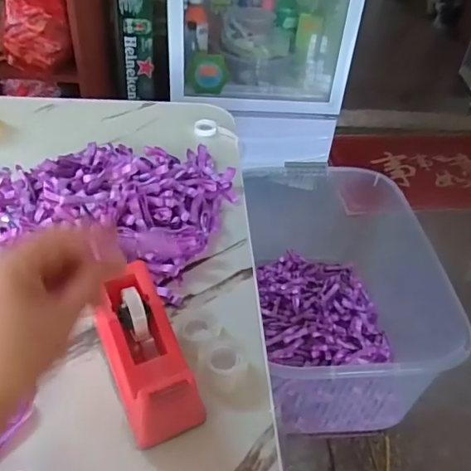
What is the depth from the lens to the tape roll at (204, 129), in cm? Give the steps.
Edge pixels: (194, 128), (217, 128)
True size across the line of sight ≈ 3.9 cm
Size in the image = 217 - 194 = 23 px
Focal length ≈ 470 px
Depth = focal length * true size / size in the image = 470 * 3.9 / 23 = 79.7 cm
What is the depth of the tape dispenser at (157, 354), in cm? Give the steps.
Edge pixels: (116, 278), (173, 437)
True size across the line of sight ≈ 14.7 cm
Size in the image = sqrt((173 - 116)^2 + (437 - 278)^2) = 169 px
Depth = focal length * true size / size in the image = 470 * 14.7 / 169 = 40.9 cm
